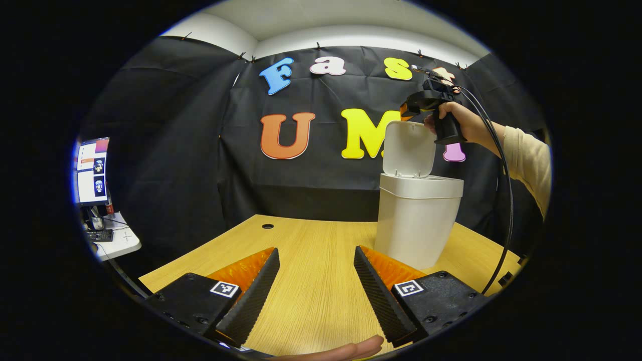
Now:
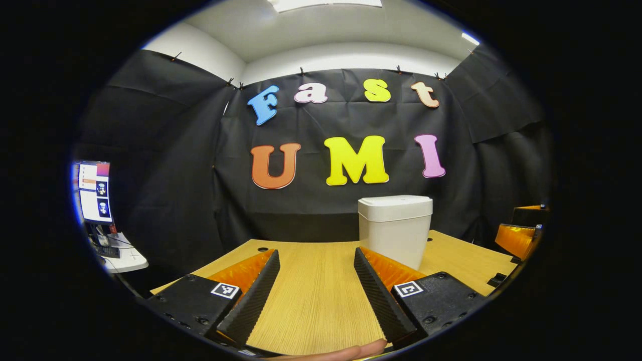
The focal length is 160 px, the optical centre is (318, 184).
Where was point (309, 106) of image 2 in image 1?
[325, 77]
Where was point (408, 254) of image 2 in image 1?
[433, 238]
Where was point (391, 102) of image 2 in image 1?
[412, 81]
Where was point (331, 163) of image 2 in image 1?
[347, 135]
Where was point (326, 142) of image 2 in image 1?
[343, 113]
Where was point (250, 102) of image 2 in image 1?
[262, 73]
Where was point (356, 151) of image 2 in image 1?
[375, 124]
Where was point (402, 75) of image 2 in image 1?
[423, 59]
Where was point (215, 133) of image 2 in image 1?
[223, 103]
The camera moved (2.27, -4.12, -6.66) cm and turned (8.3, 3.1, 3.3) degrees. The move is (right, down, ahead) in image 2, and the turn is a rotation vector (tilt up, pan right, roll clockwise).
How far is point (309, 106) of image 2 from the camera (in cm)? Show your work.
Match in image 1: (325, 77)
Lens distortion: too large to triangulate
Depth by eye ≈ 93.1 cm
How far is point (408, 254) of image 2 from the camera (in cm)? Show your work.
Match in image 1: (433, 238)
Lens distortion: too large to triangulate
Depth by eye ≈ 34.7 cm
